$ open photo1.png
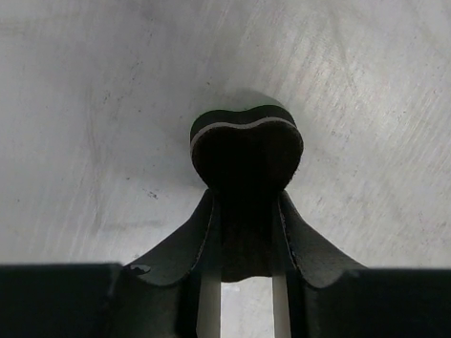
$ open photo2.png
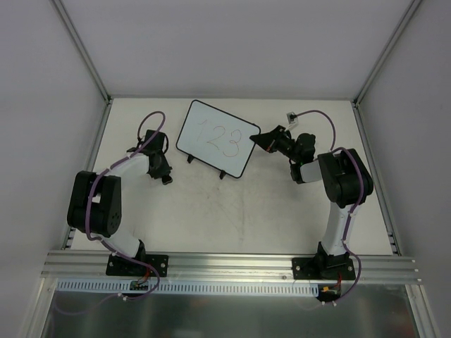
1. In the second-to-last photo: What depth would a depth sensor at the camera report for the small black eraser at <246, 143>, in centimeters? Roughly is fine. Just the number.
12
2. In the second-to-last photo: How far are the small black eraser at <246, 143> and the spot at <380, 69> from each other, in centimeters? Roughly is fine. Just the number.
6
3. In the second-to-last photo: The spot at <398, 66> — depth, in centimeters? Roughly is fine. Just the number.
14
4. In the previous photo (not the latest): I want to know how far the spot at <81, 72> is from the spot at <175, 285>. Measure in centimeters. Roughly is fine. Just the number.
11
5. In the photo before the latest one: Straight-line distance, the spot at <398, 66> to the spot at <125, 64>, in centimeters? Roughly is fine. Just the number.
10
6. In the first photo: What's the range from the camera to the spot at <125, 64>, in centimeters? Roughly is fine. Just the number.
13
